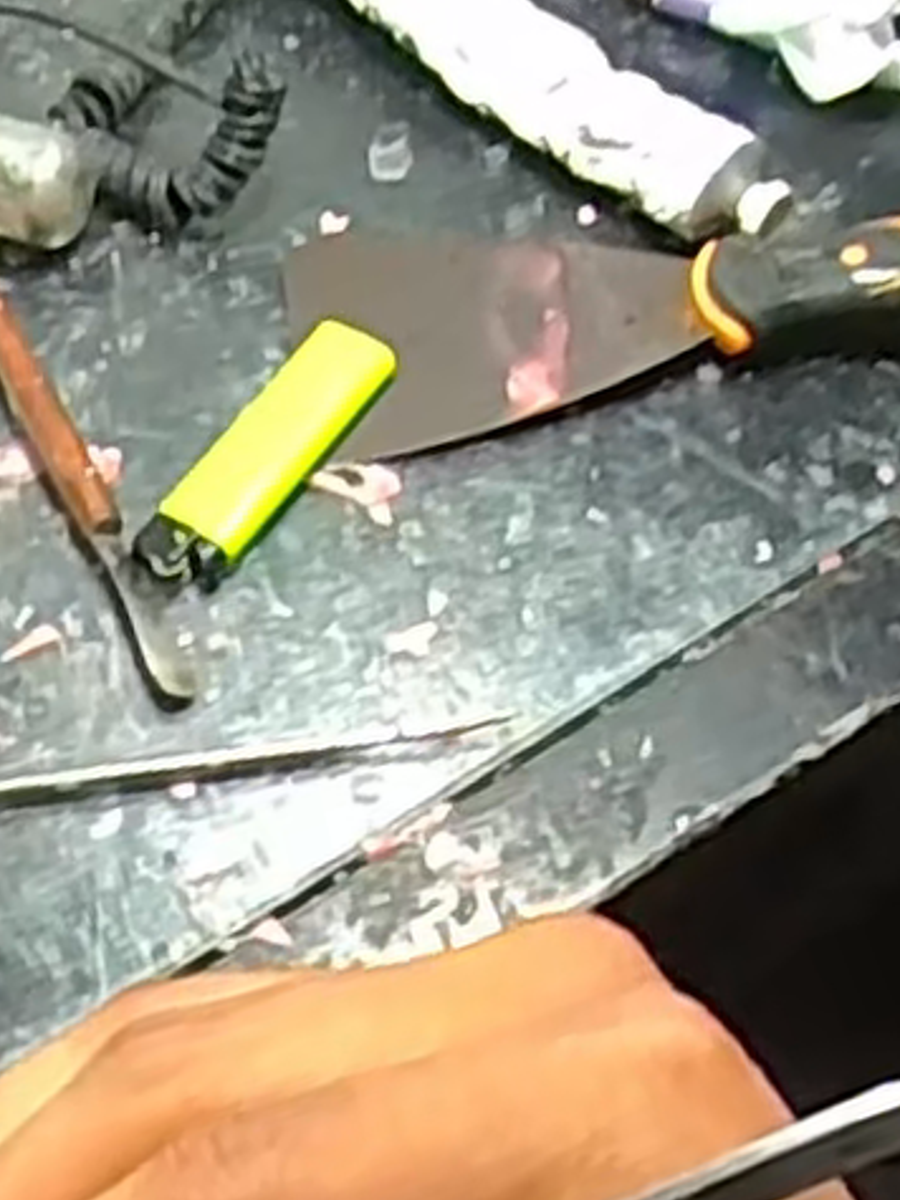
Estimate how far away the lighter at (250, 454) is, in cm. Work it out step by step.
Edge pixels: (374, 336), (157, 582)
Actual size: about 8.1 cm
Size in the image = sqrt((374 - 157)^2 + (582 - 336)^2) = 328 px
Focal length: about 1720 px
Distance from the camera = focal length * actual size / size in the image = 1720 * 8.1 / 328 = 42.5 cm
